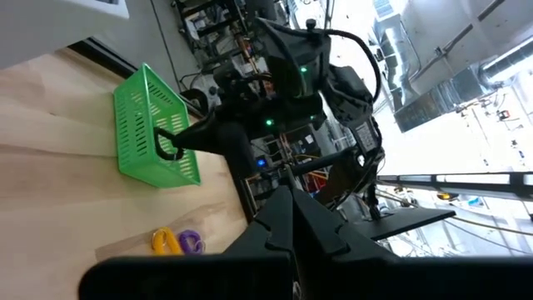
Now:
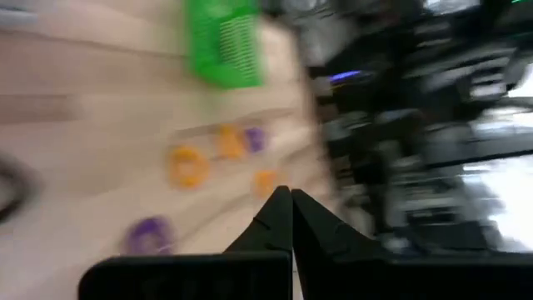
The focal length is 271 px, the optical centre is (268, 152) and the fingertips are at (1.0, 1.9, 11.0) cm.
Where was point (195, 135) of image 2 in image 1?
[129, 247]
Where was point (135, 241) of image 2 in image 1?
out of view
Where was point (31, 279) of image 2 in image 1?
out of view
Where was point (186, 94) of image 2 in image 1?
[118, 199]
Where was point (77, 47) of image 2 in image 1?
out of view
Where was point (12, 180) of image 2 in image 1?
out of view
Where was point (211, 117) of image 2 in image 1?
[144, 223]
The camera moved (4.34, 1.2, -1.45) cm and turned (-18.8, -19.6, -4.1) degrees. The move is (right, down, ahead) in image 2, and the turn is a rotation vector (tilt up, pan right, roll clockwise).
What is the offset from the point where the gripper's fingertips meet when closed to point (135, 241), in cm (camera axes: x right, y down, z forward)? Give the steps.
Match in image 1: out of view, so can't triangulate
Estimated depth ≈ 23.1 cm
Right of the camera ≈ -11.5 cm
Down from the camera ≈ 7.6 cm
From the fingertips = (right, down, depth) - fingertips = (-11.5, 7.6, 23.1) - (1.0, 1.9, 11.0) = (-12.5, 5.7, 12.1) cm
Between the fingers? no
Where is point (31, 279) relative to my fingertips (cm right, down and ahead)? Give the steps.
Match in image 1: out of view, so can't triangulate
Estimated depth ≈ 17.2 cm
Right of the camera ≈ -15.3 cm
Down from the camera ≈ 8.2 cm
From the fingertips = (right, down, depth) - fingertips = (-15.3, 8.2, 17.2) - (1.0, 1.9, 11.0) = (-16.3, 6.3, 6.2) cm
Between the fingers? no
